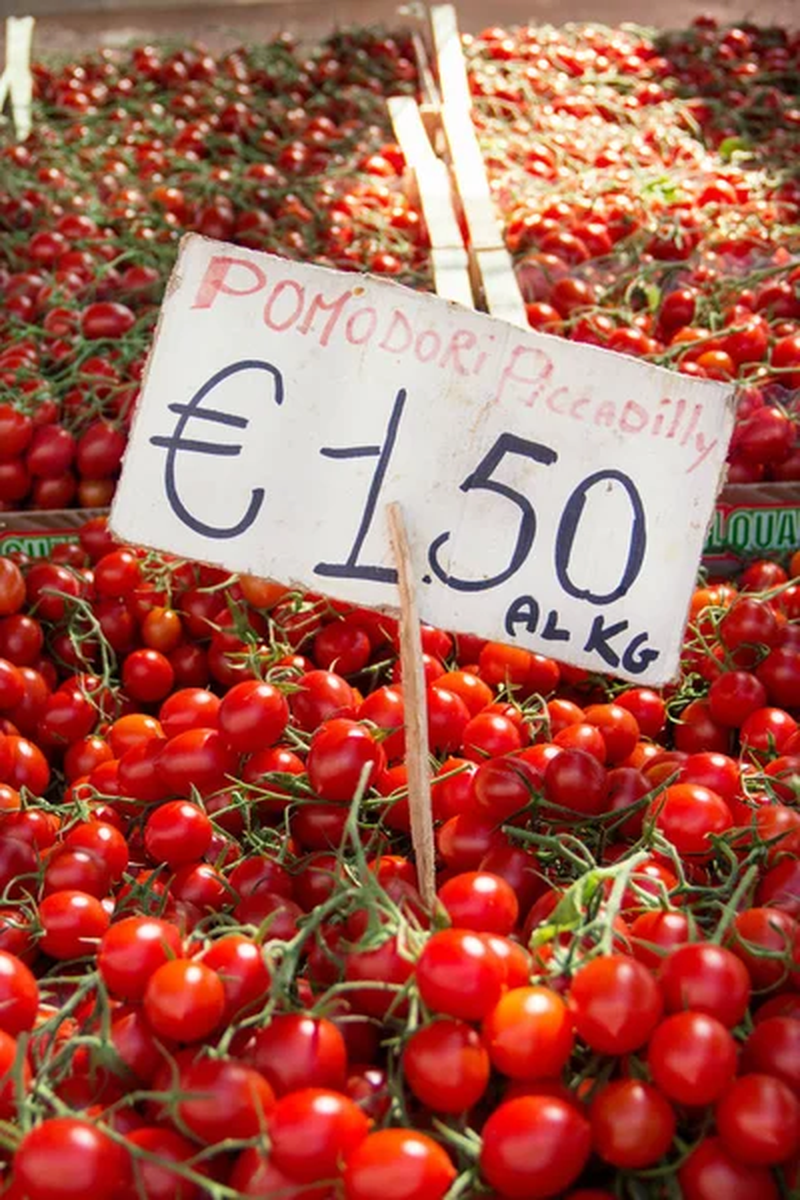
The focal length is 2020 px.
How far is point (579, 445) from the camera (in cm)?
86.5
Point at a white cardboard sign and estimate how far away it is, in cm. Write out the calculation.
Position in the image: (435, 439)
Edges: (147, 373), (699, 541)
Apparent size = sqrt((699 - 147)^2 + (541 - 373)^2) = 577 px
Physical size: about 24.7 cm
Distance from the camera = focal length * physical size / apparent size = 2020 * 24.7 / 577 = 86.5 cm
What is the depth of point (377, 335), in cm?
86.0
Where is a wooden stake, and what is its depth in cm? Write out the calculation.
Position in the image: (415, 709)
Edges: (399, 505), (431, 905)
Apparent size = sqrt((431 - 399)^2 + (905 - 505)^2) = 401 px
Physical size: about 16.8 cm
Distance from the camera = focal length * physical size / apparent size = 2020 * 16.8 / 401 = 84.6 cm
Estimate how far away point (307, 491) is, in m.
0.869
